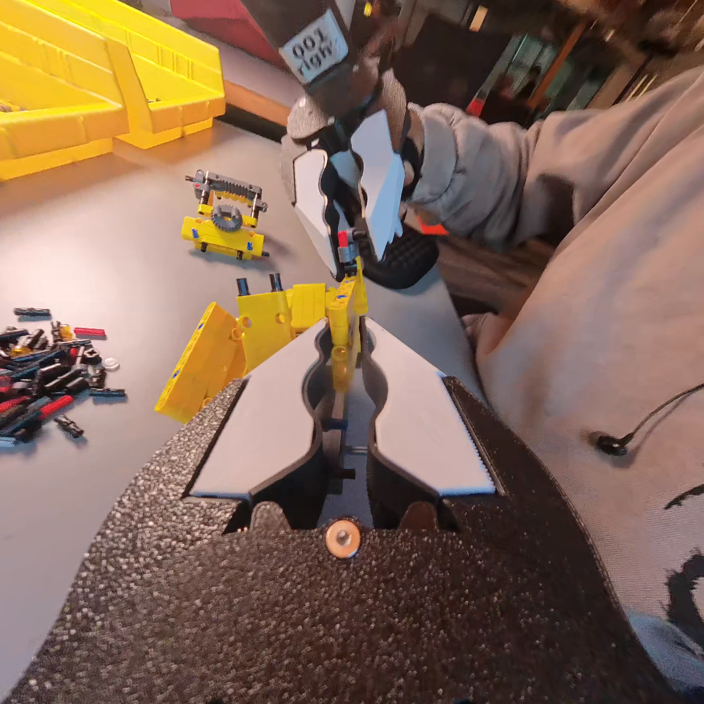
[request] How far from the camera would you say the surface at x=667, y=528 is?
A) 5.1 centimeters B) 15.4 centimeters C) 8.9 centimeters
[reply] B
[request] Tell me how far into the scene the surface at x=608, y=703 sits, measured from the camera.
A) 21.0 centimeters B) 3.7 centimeters C) 6.6 centimeters D) 11.8 centimeters
[reply] B
[request] The surface at x=72, y=206 is how far from the camera?
A) 27.0 centimeters B) 14.3 centimeters
[reply] A
